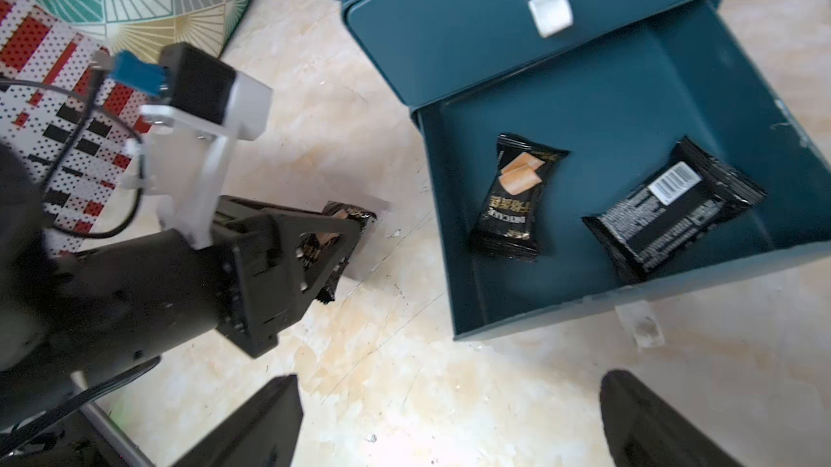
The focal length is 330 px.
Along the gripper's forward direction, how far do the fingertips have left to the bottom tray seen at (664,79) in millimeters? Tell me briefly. About 197 millimetres.
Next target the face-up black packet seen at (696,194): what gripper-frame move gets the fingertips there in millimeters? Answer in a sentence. Shift 150 millimetres to the right, 11 millimetres up and 119 millimetres forward.
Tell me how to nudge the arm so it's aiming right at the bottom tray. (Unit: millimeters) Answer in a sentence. 160 millimetres to the right and 64 millimetres up should do it.
